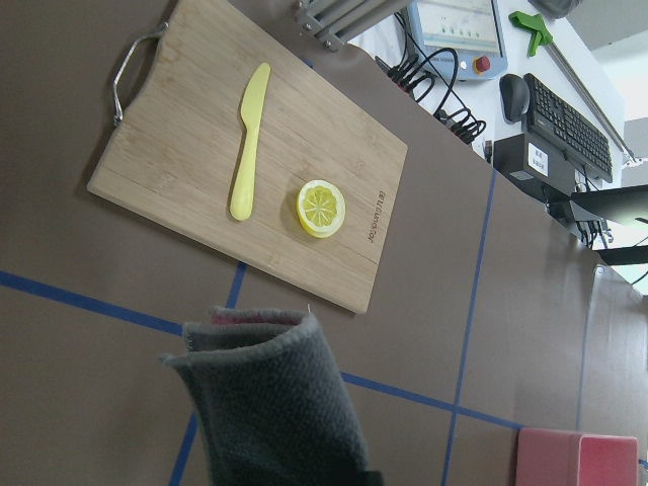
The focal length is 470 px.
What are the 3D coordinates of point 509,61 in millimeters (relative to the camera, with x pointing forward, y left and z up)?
(1064, -419, 418)

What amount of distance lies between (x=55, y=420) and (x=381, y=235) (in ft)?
1.277

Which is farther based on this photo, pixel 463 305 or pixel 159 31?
pixel 463 305

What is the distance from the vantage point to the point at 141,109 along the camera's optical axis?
1.355ft

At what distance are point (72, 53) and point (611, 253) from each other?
3.681 ft

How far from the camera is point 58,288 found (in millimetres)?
375

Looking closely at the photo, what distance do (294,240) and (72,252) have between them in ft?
0.693

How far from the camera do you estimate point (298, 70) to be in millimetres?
529

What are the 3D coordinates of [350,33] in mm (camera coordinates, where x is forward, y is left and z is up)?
(549, -31, 247)

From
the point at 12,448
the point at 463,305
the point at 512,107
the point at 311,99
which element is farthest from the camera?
the point at 512,107

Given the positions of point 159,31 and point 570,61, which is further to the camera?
point 570,61

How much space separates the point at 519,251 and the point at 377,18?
49.4 centimetres

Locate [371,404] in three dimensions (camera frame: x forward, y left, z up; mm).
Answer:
(576, -57, -194)

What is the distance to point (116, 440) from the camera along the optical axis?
1.286 ft

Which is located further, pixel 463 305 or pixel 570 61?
pixel 570 61

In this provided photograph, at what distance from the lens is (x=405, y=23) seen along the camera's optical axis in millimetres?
814

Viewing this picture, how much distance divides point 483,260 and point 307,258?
1.189 ft

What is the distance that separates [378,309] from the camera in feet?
1.957

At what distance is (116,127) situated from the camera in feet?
1.323

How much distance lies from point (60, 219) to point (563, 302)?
2.861 ft

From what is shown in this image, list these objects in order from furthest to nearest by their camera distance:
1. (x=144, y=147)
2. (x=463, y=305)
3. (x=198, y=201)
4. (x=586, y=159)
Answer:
(x=586, y=159) > (x=463, y=305) > (x=198, y=201) > (x=144, y=147)

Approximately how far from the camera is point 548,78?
3.871 ft

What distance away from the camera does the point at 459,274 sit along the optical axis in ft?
2.325
